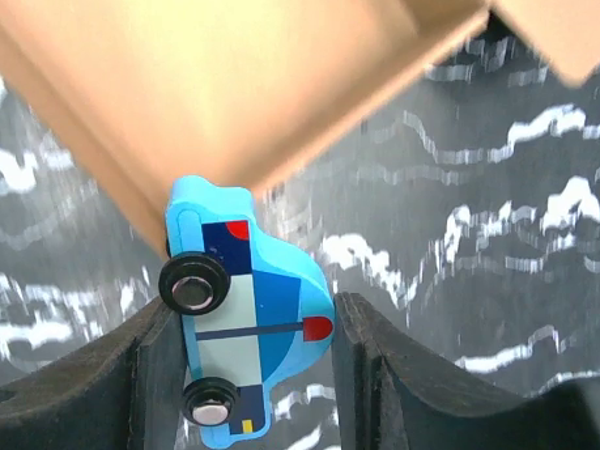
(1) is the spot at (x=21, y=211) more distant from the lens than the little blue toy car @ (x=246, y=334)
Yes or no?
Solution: Yes
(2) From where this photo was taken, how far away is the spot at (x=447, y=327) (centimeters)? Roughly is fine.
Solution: 33 cm
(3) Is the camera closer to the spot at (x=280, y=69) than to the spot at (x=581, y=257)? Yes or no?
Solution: Yes
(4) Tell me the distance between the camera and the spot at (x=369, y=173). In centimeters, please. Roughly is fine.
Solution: 30 cm
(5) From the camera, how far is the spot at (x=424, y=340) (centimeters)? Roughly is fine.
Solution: 32 cm
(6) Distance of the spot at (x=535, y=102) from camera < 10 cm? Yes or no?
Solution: No
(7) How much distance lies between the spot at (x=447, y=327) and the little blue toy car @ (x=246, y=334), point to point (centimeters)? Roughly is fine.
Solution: 22 cm
